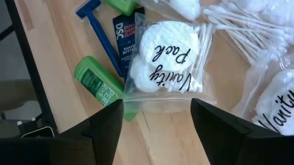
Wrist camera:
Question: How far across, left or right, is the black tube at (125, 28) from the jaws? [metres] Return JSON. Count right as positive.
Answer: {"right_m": -0.038}

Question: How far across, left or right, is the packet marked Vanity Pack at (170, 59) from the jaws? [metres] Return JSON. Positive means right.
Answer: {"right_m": 0.013}

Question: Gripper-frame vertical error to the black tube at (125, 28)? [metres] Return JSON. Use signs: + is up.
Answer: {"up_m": 0.053}

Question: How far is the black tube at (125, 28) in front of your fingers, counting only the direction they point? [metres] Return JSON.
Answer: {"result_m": 0.107}

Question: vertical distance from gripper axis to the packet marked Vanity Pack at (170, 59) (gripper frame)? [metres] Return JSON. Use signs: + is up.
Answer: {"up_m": 0.023}

